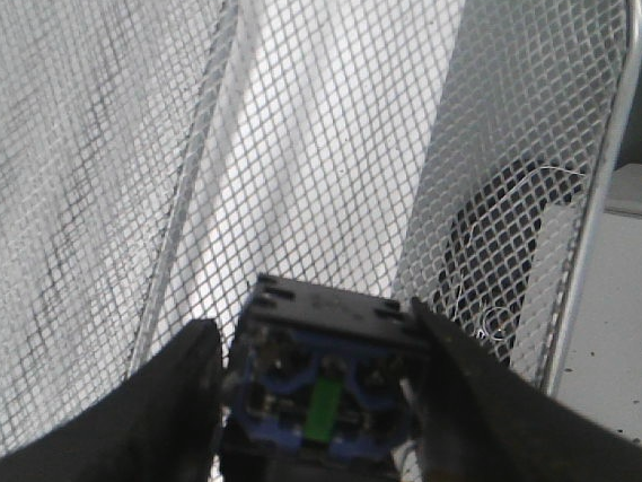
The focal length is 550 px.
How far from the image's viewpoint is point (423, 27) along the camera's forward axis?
0.246 metres

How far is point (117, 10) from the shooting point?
239 mm

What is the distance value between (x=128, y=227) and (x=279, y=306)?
0.149 m

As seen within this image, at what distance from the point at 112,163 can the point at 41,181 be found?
0.030 meters

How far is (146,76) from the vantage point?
0.785 feet

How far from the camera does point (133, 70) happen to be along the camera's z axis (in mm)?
238

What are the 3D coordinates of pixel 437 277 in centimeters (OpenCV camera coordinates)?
(5.2, 1.6, 24.7)

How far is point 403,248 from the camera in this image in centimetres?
24.6

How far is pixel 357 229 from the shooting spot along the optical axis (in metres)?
0.245

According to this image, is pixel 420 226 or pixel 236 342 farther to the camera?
pixel 420 226

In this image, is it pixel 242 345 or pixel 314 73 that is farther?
pixel 314 73

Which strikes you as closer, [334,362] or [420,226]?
[334,362]

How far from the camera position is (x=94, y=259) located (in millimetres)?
235

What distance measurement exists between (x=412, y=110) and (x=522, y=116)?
0.165 ft

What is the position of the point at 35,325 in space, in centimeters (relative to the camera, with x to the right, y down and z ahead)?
(-12.0, 3.5, 23.4)

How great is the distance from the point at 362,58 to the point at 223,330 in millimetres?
135

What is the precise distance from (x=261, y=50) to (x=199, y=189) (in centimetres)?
6.7

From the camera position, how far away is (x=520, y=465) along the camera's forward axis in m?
0.070

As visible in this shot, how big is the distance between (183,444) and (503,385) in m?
0.054

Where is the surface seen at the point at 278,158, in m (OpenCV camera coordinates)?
(-0.019, -0.036, 0.244)

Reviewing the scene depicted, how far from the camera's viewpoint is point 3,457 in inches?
2.64
